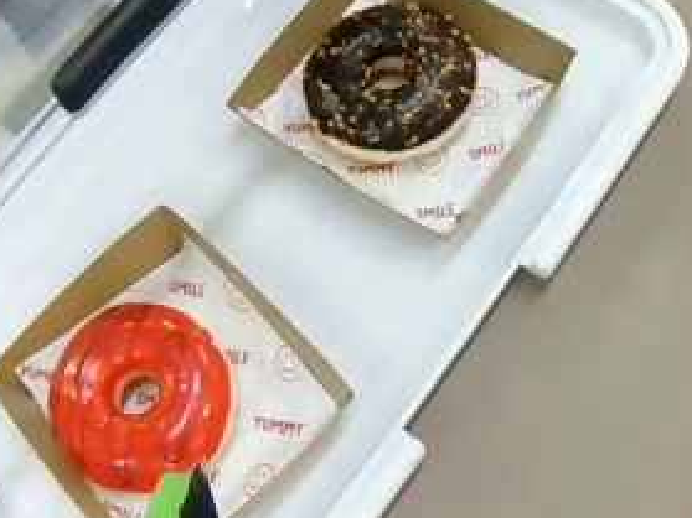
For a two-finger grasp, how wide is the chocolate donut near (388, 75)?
roughly 9.0 cm
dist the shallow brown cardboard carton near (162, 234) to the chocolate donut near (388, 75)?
roughly 14.7 cm
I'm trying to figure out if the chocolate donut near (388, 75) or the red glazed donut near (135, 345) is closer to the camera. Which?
the red glazed donut
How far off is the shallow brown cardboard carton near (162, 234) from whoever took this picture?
roughly 44.5 cm
